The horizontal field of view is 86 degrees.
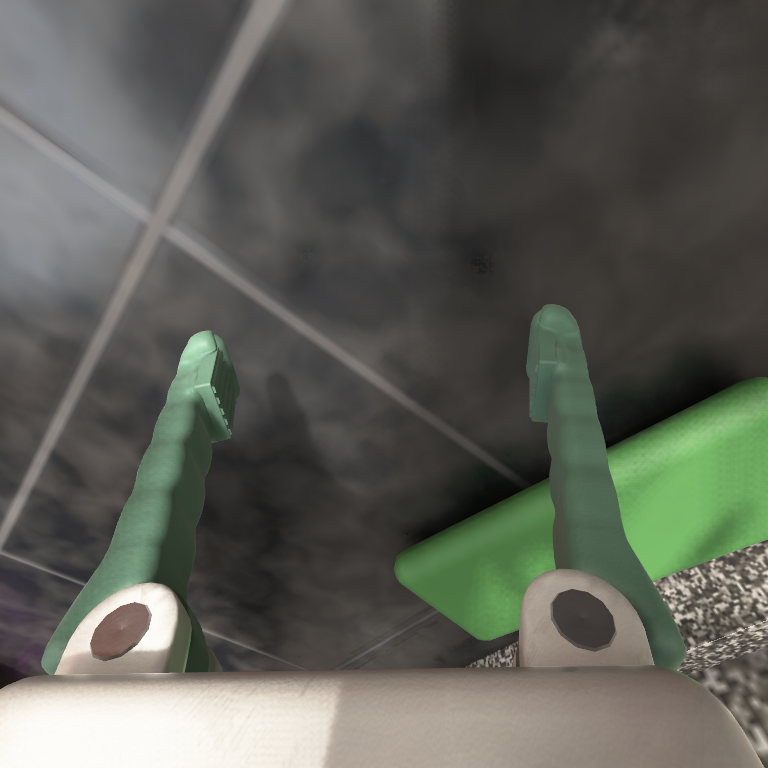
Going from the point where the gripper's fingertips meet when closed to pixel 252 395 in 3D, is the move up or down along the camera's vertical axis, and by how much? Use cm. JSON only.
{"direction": "down", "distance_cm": 2.2}

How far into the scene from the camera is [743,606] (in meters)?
0.30

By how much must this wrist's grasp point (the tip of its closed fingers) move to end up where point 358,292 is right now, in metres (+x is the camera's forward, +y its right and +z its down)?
(0.053, -0.012, -0.037)

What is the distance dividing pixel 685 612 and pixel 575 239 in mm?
317

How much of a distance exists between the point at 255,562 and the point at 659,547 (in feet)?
1.04

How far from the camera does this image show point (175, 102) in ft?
0.60

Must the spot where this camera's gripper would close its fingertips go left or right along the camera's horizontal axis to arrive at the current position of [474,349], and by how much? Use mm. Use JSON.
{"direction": "right", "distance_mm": 57}

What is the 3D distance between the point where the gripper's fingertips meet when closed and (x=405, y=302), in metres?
0.07

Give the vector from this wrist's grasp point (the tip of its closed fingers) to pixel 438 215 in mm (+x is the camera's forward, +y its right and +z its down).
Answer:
(30, 30, -71)

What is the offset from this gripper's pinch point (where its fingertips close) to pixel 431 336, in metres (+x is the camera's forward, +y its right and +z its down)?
(0.066, 0.031, -0.014)

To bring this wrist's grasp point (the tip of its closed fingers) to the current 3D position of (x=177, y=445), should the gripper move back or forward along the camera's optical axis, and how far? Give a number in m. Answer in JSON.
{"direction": "back", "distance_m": 0.060}

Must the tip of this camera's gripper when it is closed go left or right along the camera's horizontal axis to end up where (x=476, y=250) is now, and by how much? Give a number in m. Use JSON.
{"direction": "right", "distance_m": 0.051}

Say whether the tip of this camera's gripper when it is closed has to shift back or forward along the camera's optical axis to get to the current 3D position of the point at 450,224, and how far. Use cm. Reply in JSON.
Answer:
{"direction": "forward", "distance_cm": 3.2}

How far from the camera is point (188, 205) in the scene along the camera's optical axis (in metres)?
0.21

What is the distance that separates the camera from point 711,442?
23.1 cm

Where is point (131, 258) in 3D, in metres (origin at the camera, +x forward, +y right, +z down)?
(0.221, -0.137, -0.068)

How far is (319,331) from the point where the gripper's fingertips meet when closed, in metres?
0.08

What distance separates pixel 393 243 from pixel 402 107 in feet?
0.19

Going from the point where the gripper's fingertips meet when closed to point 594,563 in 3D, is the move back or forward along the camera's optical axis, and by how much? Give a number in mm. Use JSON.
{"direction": "back", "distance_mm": 102}

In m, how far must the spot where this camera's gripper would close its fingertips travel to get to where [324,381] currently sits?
0.09
